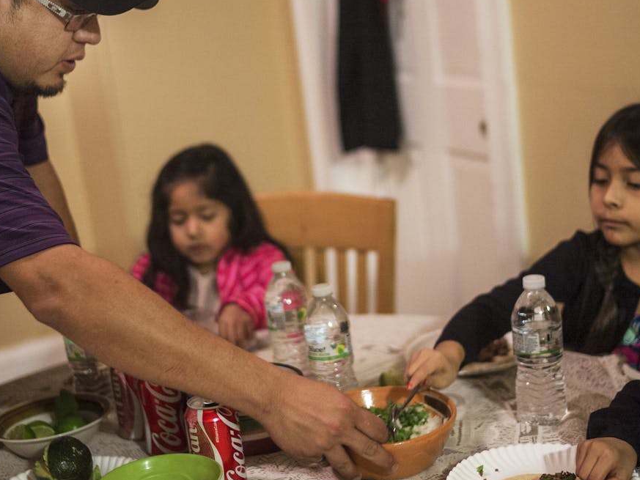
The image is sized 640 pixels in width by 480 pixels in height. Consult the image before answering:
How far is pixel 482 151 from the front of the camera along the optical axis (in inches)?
139

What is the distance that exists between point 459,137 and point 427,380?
2.20m

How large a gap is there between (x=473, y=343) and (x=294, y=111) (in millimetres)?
2821

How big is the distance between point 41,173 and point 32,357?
1854mm

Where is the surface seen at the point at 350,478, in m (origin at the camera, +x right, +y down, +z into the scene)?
(0.05, 0.36, 1.36)

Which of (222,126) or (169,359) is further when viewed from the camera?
(222,126)

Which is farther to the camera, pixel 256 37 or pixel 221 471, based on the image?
pixel 256 37

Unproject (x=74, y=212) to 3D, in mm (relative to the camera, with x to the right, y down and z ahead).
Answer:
(-1024, -114, 3784)

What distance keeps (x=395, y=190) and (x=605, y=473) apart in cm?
302

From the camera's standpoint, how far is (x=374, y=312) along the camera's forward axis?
9.07ft

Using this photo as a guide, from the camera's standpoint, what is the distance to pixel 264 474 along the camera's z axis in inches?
56.3

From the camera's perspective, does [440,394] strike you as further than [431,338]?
No

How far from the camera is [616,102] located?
2765 millimetres

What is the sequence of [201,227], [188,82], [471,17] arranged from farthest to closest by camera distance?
[188,82], [471,17], [201,227]

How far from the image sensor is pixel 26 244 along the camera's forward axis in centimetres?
131

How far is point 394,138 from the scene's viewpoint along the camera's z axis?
3.93m

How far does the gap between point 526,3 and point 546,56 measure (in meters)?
0.20

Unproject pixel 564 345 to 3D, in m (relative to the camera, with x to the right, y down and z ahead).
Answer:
(0.54, 0.23, 1.95)

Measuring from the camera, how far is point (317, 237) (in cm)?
261

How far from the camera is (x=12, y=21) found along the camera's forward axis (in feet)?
5.04

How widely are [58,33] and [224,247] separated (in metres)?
1.08

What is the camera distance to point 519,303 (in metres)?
1.64

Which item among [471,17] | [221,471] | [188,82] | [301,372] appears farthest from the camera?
[188,82]
